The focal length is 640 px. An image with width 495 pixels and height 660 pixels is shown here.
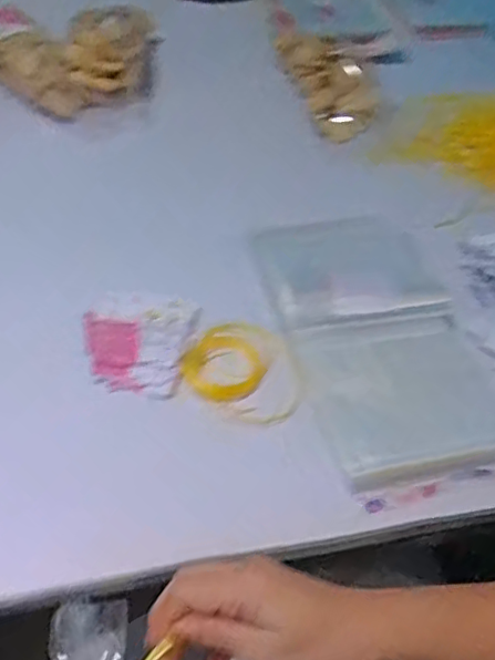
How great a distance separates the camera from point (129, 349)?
578 mm

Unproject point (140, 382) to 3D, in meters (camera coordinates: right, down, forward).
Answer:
(-0.093, 0.046, 0.550)

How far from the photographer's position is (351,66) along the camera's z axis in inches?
32.23

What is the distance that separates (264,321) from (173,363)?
0.095 m

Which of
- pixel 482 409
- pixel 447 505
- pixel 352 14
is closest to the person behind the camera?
pixel 447 505

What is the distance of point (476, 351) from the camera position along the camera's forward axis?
0.610 m

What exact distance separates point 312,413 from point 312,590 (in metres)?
0.173

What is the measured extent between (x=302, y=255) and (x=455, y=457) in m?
0.244

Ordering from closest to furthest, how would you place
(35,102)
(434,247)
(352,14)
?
1. (434,247)
2. (35,102)
3. (352,14)

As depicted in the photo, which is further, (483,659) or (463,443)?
(463,443)

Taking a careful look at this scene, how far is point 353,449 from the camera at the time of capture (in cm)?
51.2

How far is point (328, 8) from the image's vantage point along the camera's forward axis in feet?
3.918

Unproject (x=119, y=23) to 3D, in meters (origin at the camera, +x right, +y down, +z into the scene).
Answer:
(-0.179, -0.427, 0.892)

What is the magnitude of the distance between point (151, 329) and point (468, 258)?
341 millimetres

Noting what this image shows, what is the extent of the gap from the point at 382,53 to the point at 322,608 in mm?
1051

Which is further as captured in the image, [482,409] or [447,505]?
[482,409]

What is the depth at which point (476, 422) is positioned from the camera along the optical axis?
556 millimetres

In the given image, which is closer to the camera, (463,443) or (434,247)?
(463,443)

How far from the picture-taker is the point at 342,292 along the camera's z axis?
2.061 feet

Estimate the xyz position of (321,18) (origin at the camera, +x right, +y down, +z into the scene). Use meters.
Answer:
(0.141, -0.593, 1.226)

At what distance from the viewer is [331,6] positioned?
1174 mm

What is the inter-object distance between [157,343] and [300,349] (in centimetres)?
12.9

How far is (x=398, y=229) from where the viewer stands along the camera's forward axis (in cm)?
71.0
